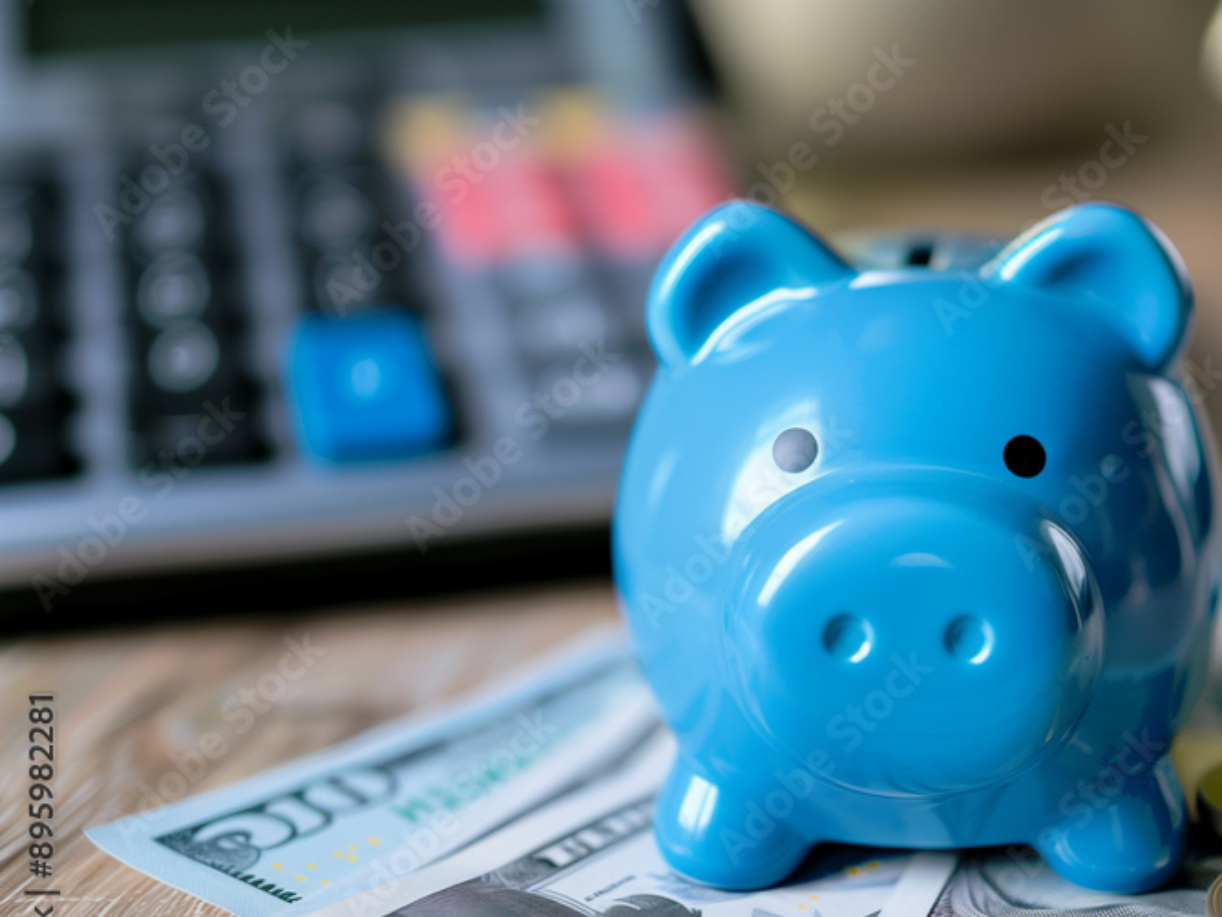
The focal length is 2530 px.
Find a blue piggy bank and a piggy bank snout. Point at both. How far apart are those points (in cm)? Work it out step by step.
Blue piggy bank: pixel (921, 548), depth ~ 18.7 cm
Piggy bank snout: pixel (919, 640), depth ~ 18.9 cm
Gap in the image plane ~ 0.7 cm
Depth gap = 18.9 - 18.7 = 0.2 cm
Distance = sqrt(gap in the image plane**2 + depth gap**2) = sqrt(0.7**2 + 0.2**2) = 0.7 cm
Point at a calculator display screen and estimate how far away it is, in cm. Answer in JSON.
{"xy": [276, 6], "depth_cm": 35.7}
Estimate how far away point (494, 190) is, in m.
0.32
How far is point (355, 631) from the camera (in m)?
0.27
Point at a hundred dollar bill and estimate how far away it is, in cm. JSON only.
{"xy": [395, 790], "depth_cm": 23.1}
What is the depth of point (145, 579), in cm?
26.4
